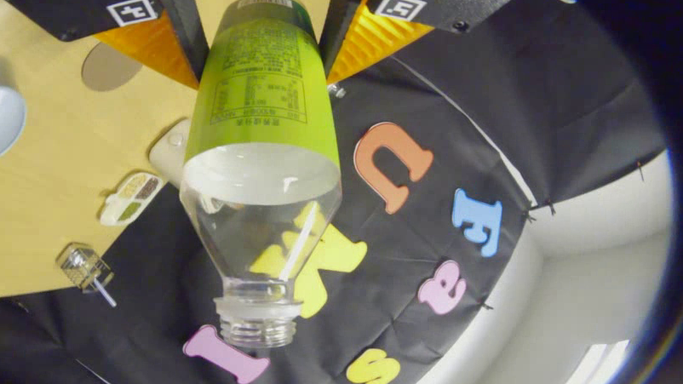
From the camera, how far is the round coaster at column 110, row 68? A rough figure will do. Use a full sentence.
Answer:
From the viewpoint of this photo, the round coaster at column 110, row 68 is 21 cm away.
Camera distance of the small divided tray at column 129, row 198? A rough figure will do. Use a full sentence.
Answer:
From the viewpoint of this photo, the small divided tray at column 129, row 198 is 46 cm away.
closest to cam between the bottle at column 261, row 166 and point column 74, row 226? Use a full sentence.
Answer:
Comparing the bottle at column 261, row 166 with point column 74, row 226, the nearer to the camera is the bottle at column 261, row 166.
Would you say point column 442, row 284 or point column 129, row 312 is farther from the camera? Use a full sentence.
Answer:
Comparing how far point column 442, row 284 and point column 129, row 312 are from the camera, the farther is point column 442, row 284.
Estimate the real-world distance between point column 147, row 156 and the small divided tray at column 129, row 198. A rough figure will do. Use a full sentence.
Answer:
The straight-line distance between point column 147, row 156 and the small divided tray at column 129, row 198 is 12 cm.
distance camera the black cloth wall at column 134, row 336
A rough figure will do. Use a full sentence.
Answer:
Looking through the camera, the black cloth wall at column 134, row 336 is about 53 cm away.
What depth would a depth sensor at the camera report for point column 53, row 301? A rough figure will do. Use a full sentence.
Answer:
From the viewpoint of this photo, point column 53, row 301 is 42 cm away.
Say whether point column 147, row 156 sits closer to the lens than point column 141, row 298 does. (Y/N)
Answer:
Y
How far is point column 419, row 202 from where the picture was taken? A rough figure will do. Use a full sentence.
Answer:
The camera is separated from point column 419, row 202 by 95 cm.
